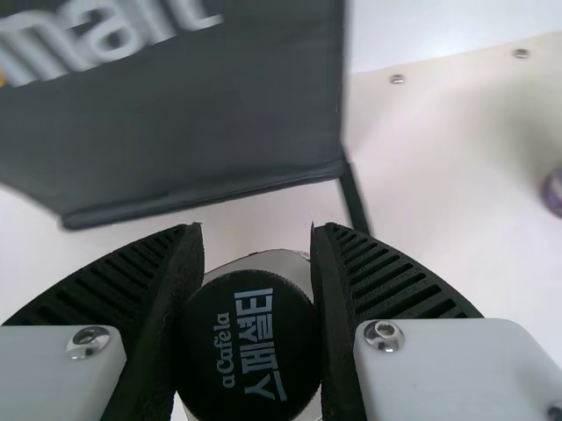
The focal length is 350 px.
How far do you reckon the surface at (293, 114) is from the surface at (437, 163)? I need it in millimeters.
They're about 166 mm apart.
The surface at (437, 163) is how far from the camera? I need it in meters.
Roughly 0.34 m.
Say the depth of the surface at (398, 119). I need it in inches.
Roughly 14 in.
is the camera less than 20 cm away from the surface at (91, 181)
nope
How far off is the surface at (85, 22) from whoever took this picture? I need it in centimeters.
I'd say 16 cm.
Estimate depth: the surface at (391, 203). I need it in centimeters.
33 cm.
